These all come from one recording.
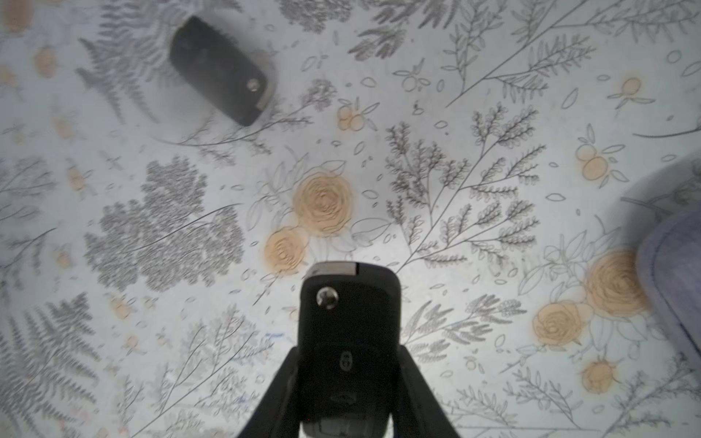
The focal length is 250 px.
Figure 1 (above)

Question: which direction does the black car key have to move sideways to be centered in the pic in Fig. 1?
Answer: right

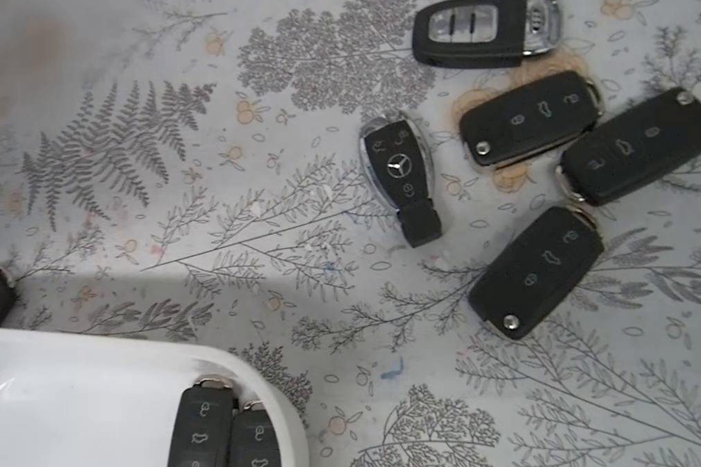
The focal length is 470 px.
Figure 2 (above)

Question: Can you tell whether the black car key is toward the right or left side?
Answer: right

